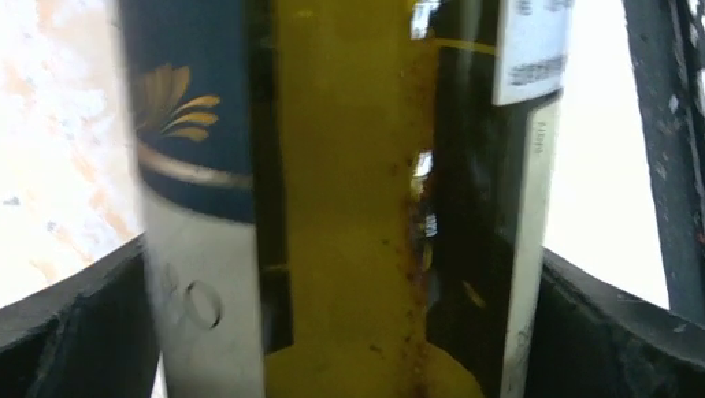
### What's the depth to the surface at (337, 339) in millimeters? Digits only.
84

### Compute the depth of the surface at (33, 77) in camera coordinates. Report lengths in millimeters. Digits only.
292

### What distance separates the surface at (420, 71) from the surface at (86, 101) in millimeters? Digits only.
261

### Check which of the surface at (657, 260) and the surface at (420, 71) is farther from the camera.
surface at (657, 260)

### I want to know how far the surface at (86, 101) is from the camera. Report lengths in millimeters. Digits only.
289

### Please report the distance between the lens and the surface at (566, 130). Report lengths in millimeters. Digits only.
250

